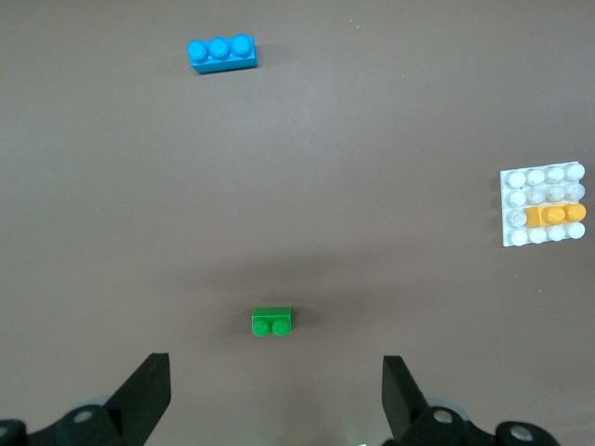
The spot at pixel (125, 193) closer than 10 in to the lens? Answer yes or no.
No.
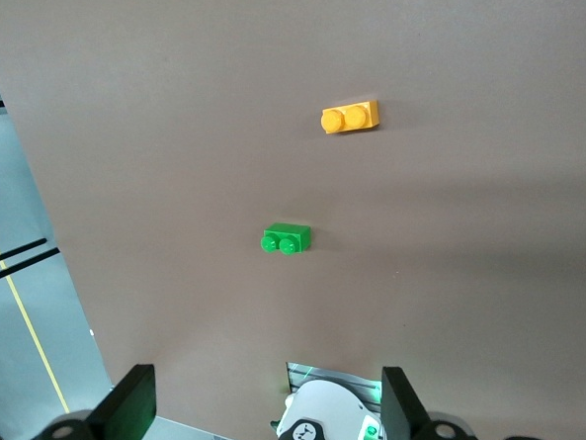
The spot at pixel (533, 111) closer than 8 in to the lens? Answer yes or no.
No.
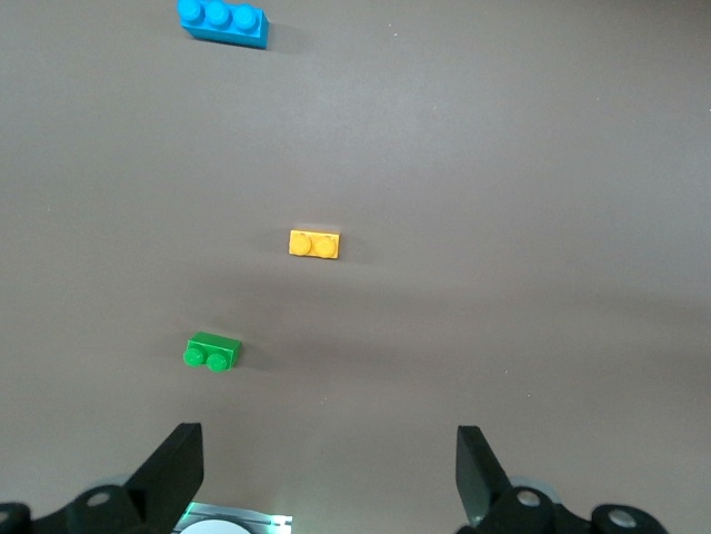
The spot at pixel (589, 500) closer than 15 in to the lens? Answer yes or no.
No.
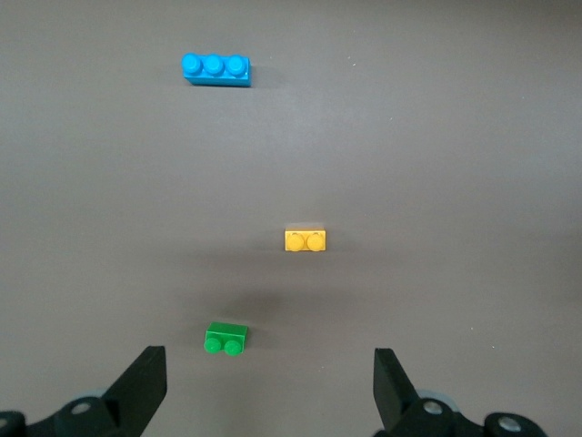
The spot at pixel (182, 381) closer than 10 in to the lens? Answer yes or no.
No.
